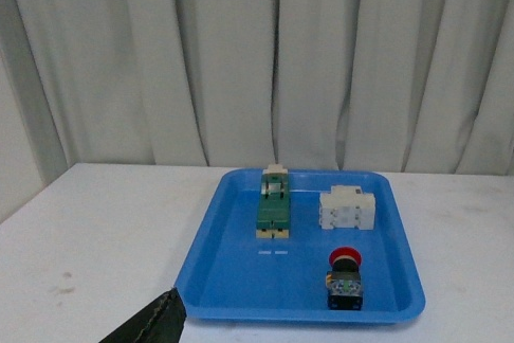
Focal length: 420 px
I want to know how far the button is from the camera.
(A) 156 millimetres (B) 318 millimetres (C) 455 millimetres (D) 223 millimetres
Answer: C
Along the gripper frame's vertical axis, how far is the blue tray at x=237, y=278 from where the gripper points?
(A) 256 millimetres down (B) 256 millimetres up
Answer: A
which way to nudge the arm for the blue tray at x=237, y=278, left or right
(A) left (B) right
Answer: A
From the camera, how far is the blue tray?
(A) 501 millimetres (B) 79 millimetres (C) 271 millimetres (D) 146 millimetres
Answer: A
